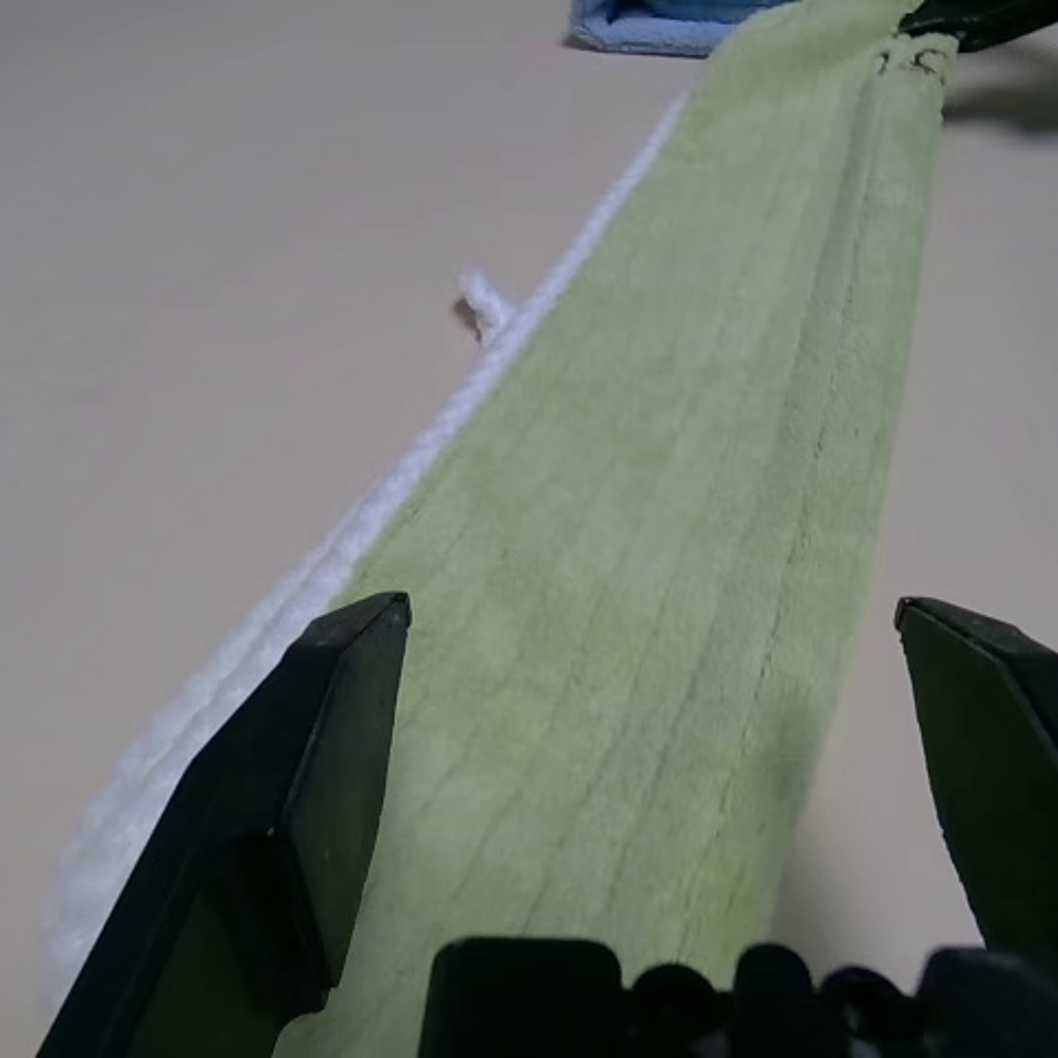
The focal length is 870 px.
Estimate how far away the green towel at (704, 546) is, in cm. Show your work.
Real size ≈ 12.4 cm
Opposite edges: (416, 495), (867, 576)
Size in the image = √((867 − 416)² + (576 − 495)²) = 458 px
Distance from the camera = focal length × real size / size in the image = 870 × 12.4 / 458 = 23.6 cm
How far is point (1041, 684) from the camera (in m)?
0.091
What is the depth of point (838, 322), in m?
0.289
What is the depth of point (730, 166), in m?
0.369
